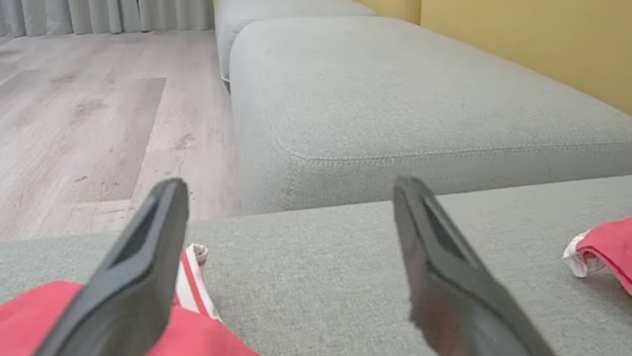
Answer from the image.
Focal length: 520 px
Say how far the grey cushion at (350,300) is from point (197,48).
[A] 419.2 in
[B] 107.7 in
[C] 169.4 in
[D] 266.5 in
[B]
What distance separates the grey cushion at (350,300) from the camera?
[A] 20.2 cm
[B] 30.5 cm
[B]
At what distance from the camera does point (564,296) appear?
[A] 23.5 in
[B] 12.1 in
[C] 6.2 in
[B]
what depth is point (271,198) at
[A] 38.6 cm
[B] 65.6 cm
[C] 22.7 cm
[B]
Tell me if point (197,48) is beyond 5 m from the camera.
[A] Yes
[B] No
[B]
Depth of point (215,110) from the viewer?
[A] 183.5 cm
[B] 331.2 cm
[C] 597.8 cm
[A]
